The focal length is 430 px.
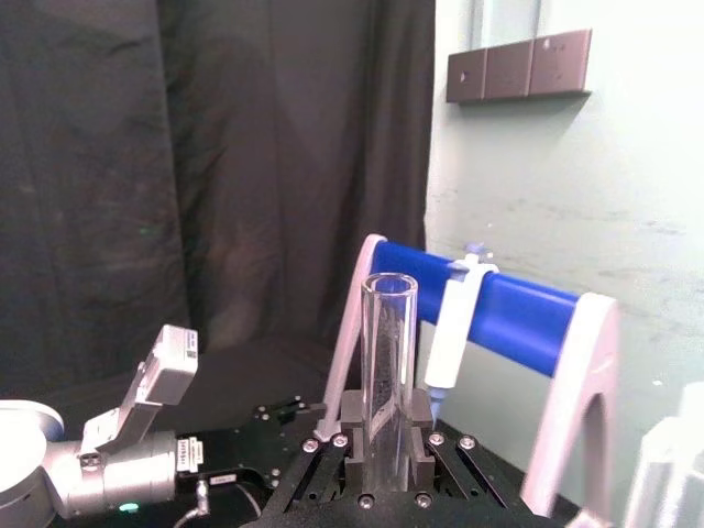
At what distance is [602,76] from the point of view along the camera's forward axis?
2.148 feet

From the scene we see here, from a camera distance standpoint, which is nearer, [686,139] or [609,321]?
[609,321]

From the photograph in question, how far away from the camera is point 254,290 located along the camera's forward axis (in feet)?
2.783

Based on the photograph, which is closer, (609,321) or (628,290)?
(609,321)

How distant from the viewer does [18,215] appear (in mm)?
585

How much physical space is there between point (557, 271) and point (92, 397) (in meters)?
0.785

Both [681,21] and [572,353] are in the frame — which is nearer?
[572,353]

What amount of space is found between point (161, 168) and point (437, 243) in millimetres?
573

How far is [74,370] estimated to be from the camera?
68.3 centimetres

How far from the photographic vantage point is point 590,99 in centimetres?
67.2

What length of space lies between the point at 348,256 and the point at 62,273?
0.499 metres

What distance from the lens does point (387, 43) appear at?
0.797 metres

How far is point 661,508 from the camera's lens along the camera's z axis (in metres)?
0.316

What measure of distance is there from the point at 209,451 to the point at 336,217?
1.857 feet

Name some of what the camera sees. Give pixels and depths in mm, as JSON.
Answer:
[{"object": "test tube", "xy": [388, 378], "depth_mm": 133}]

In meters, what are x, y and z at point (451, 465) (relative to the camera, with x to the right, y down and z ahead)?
(0.029, 0.059, 0.126)

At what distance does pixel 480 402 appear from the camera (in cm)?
94.8

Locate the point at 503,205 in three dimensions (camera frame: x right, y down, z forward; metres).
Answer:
(0.287, -0.113, 0.815)
